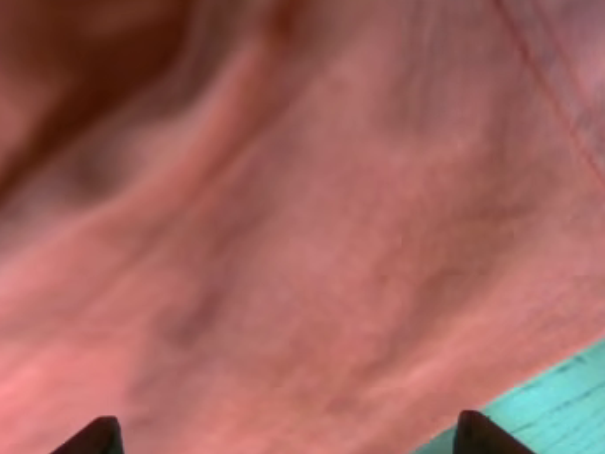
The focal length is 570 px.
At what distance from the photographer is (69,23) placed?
0.421ft

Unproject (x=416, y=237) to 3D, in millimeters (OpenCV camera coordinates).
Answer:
(30, 3, 150)

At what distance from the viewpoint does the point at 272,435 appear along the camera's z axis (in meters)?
0.17

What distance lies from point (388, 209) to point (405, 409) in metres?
0.07

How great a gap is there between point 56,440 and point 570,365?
0.551 ft

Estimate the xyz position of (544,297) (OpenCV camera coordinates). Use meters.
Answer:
(0.067, 0.019, 0.159)

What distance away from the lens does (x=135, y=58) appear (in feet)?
0.44

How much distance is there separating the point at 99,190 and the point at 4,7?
0.05 meters

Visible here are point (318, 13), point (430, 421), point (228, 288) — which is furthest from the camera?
point (430, 421)

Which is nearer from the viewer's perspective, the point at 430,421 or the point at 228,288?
the point at 228,288

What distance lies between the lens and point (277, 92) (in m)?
0.13

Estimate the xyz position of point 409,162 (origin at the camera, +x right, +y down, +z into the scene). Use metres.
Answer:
(0.026, -0.016, 0.142)

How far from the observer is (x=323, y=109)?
0.14 meters

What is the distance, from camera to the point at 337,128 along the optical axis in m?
0.14

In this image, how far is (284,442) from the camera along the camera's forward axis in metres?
0.17

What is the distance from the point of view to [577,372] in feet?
0.62

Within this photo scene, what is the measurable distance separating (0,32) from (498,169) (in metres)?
0.12

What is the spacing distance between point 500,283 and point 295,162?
6.6cm

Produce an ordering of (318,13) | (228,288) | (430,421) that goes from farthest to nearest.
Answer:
(430,421)
(228,288)
(318,13)

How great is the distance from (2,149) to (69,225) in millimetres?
24

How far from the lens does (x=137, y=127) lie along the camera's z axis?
13.9cm

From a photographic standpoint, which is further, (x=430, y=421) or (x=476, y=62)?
(x=430, y=421)
